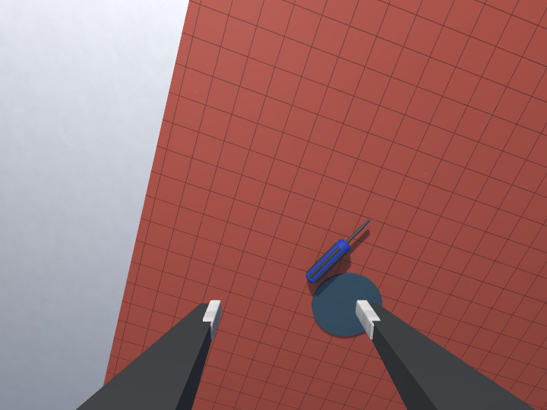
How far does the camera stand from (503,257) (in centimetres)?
29.3

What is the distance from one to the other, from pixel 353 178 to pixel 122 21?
1.15m

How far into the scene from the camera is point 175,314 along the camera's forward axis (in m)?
0.32

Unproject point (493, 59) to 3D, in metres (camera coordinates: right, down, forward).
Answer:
(0.252, -0.166, 0.246)

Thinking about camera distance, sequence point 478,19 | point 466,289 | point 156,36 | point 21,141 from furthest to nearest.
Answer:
point 21,141 → point 156,36 → point 466,289 → point 478,19

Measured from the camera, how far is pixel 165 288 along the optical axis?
308 millimetres

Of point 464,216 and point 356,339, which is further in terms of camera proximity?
point 356,339

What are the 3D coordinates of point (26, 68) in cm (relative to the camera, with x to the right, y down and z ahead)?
(-102.9, -56.7, 89.6)

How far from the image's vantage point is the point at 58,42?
34.46 inches

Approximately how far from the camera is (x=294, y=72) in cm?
25.1

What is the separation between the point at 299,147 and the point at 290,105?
5.0 centimetres

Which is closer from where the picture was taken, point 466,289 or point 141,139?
point 466,289

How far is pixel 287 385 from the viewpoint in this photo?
1.112 feet

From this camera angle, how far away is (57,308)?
1117mm

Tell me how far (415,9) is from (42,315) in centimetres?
181.1

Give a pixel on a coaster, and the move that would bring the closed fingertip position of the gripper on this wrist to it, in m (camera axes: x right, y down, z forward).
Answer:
[342,302], offset (0.090, 0.090, 0.202)

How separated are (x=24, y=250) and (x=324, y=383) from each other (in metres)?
1.49

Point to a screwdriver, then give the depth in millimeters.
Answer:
(331,257), 276 millimeters

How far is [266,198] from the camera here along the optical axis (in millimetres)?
281
